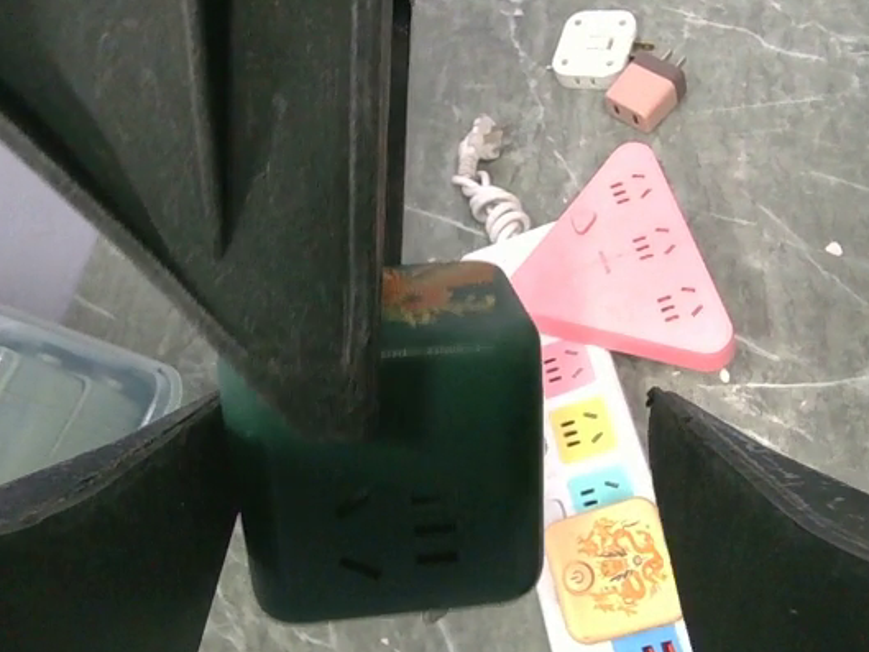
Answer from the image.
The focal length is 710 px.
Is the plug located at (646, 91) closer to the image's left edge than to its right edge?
no

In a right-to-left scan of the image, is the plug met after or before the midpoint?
before

